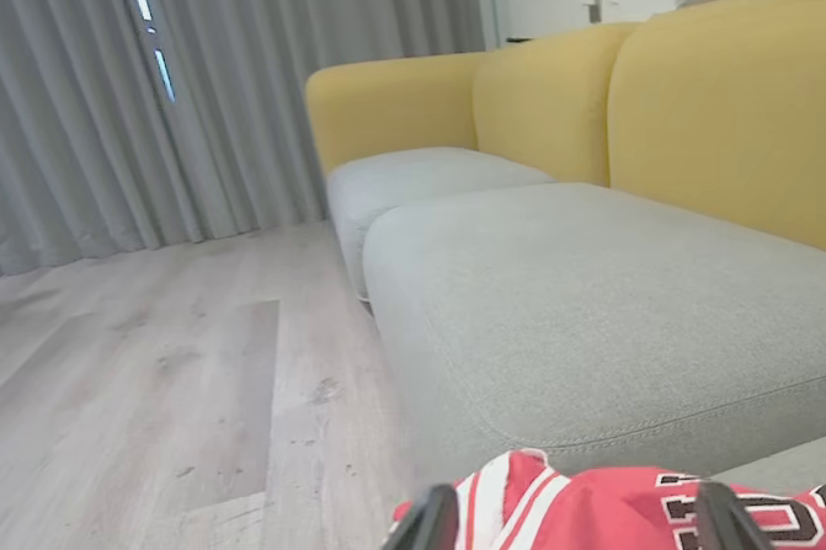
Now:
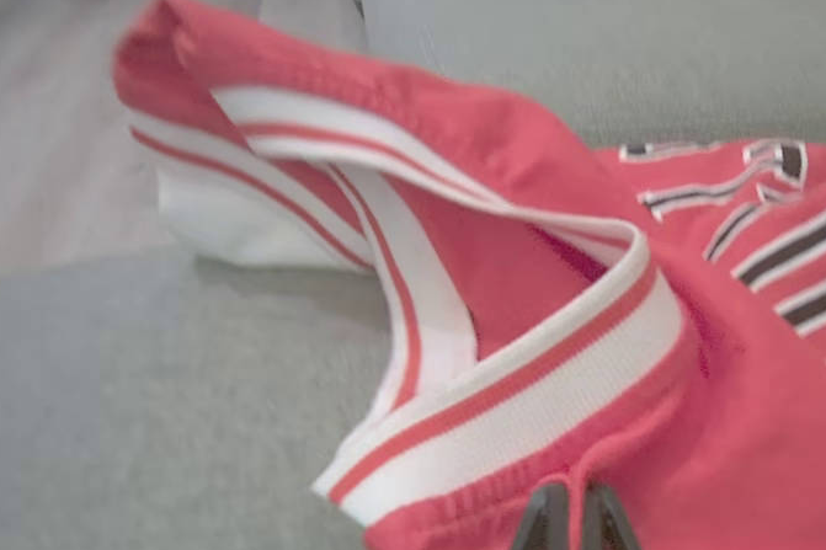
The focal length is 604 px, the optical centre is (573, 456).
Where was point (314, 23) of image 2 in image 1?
[326, 320]
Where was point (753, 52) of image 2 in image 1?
[712, 347]
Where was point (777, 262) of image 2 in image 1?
out of view
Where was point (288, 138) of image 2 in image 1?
out of view
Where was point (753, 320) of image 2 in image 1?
out of view
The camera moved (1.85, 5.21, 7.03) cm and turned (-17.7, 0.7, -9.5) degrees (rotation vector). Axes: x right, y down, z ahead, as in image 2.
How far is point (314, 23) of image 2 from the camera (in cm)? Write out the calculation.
Match in image 1: (326, 320)
Lens distortion: too large to triangulate
Depth by eye ~ 142.0 cm
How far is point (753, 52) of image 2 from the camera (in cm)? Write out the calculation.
Match in image 1: (712, 347)
Lens distortion: too large to triangulate
Depth by eye ~ 42.3 cm
